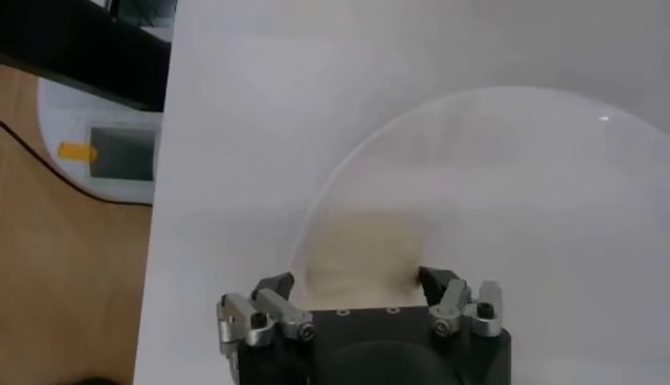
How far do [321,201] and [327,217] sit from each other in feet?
0.04

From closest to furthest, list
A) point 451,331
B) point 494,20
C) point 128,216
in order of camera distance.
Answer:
point 451,331
point 494,20
point 128,216

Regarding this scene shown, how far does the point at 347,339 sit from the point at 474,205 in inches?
6.13

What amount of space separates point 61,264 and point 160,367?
100.9cm

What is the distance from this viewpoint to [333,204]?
0.814ft

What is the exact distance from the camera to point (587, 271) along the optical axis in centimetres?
24.5

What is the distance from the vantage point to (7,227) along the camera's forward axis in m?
1.02

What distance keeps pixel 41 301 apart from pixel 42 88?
0.61 m

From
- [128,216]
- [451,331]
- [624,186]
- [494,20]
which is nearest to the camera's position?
[451,331]

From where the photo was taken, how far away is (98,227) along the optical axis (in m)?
1.01

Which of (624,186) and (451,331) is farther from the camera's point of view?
(624,186)

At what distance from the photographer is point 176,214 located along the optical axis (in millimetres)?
273

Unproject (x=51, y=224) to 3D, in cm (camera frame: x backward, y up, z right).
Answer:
(-101.8, -8.2, -85.0)

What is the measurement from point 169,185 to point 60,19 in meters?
0.56

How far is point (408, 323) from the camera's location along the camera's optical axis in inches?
5.94

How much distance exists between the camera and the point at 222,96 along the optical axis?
280 millimetres

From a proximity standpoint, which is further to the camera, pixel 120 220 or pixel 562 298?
pixel 120 220

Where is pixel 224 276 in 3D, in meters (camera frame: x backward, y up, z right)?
(-0.267, -0.062, -0.088)

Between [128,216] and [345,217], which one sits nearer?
[345,217]

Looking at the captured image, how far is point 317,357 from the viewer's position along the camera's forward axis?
0.13 meters

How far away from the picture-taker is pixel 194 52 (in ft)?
0.94

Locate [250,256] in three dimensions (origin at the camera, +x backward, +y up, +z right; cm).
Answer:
(-26.7, -4.6, -6.8)

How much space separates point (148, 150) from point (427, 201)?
0.80 metres
